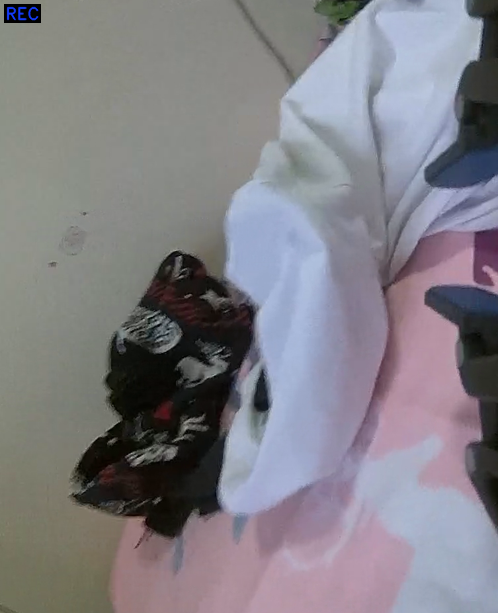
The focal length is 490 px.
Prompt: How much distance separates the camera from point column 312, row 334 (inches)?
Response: Roughly 8.8 in.

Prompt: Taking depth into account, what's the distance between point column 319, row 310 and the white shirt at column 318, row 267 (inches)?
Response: Roughly 0.8 in.

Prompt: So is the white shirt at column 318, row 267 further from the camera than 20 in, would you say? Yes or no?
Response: No.

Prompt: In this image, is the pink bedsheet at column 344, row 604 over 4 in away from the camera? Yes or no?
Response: Yes.

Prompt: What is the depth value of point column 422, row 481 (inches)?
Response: Roughly 7.5 in.

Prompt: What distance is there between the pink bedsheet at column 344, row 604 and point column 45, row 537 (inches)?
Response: Roughly 21.5 in.

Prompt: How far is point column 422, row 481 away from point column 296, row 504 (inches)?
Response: Roughly 4.0 in.

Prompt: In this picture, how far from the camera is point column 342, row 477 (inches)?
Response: Roughly 9.6 in.

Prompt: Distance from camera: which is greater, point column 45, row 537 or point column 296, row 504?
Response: Point column 45, row 537.

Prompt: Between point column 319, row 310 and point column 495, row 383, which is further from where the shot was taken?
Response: Point column 319, row 310.

